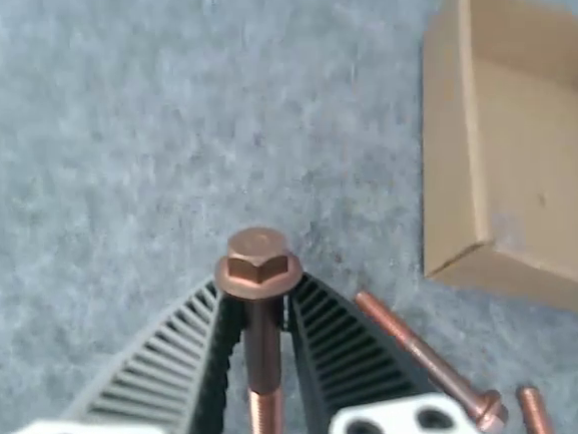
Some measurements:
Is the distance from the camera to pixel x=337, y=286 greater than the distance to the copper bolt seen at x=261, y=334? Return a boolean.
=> True
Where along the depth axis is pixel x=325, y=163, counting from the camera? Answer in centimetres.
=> 20.6 cm.
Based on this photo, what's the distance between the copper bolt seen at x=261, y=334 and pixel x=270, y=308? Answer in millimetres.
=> 9 mm.
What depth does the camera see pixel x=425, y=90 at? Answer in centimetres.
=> 23.1 cm.
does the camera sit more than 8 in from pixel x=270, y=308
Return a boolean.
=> False
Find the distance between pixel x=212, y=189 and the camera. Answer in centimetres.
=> 19.0 cm.
